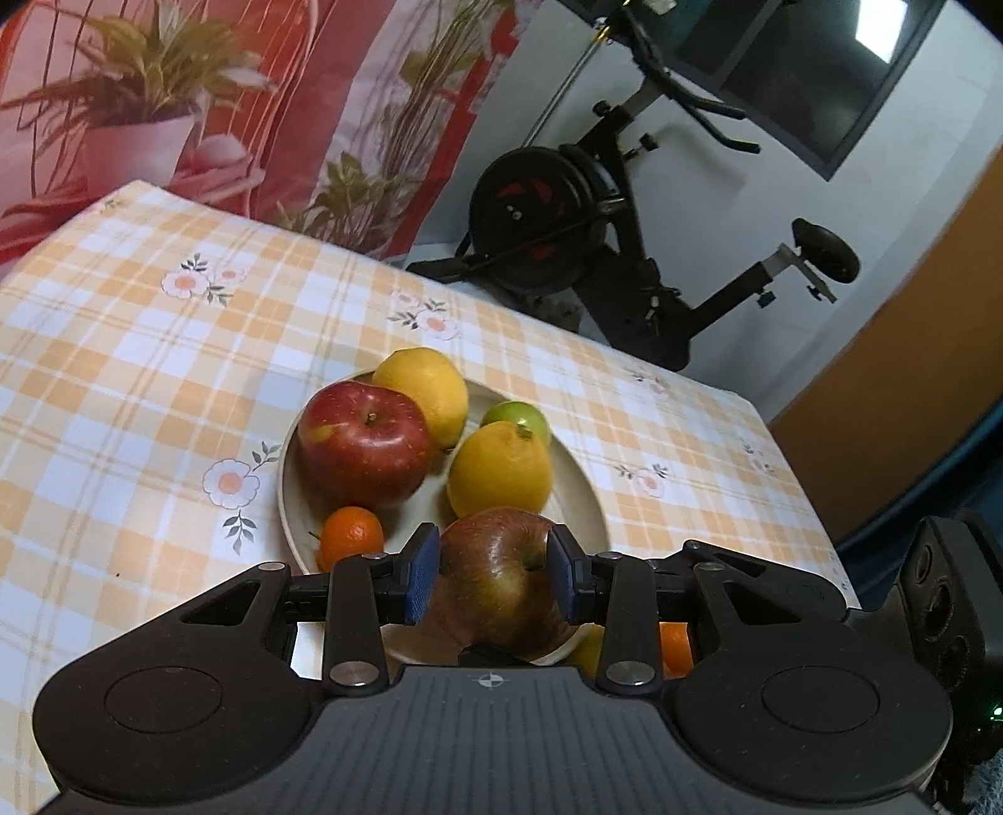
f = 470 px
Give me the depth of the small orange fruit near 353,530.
approx. 19.3 cm
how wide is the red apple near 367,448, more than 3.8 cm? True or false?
true
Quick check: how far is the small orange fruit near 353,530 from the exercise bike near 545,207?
approx. 129.1 cm
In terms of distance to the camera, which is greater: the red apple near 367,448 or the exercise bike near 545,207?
the exercise bike
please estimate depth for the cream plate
approx. 30.4 cm
